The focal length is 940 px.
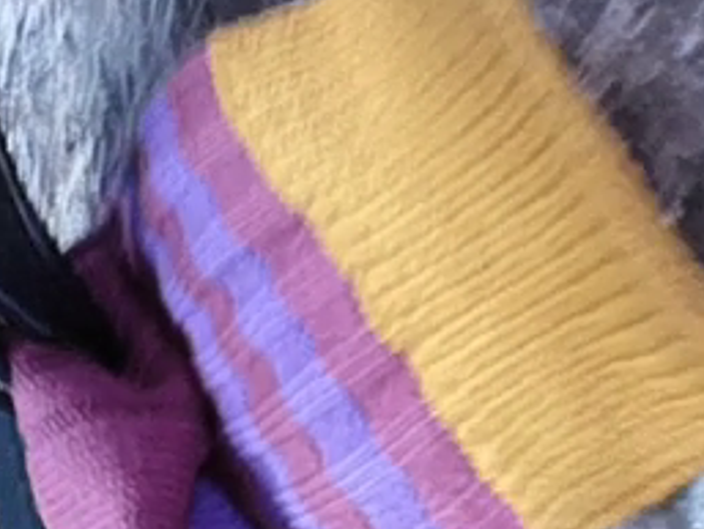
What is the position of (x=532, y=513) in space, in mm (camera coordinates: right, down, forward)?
(22, 30, 108)

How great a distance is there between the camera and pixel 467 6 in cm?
11.2

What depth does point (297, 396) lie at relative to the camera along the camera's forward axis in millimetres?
124

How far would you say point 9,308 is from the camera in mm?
129

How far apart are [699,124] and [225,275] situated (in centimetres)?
6.6

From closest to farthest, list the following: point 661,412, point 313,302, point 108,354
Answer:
point 661,412 → point 313,302 → point 108,354

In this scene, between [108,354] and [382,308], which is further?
[108,354]

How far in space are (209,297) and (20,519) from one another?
113mm

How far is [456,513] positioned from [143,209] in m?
0.07

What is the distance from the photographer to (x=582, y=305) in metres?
0.10

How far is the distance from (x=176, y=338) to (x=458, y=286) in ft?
0.17

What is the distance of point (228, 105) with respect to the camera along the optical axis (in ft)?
0.41

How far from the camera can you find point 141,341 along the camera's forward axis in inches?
5.74

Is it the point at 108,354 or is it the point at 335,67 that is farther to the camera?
the point at 108,354

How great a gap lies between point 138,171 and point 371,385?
0.05 metres

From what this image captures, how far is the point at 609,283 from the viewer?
4.05 inches

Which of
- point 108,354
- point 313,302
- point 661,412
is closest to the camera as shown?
point 661,412

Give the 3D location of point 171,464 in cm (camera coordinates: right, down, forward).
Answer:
(-2.6, 2.8, 13.1)

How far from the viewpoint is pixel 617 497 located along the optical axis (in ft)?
0.34

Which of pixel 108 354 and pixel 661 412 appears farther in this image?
pixel 108 354

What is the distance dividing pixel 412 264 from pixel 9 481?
0.14 m

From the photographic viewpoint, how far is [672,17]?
10.5cm

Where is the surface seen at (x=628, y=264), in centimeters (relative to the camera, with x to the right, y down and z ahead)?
(3.1, 0.0, 10.2)
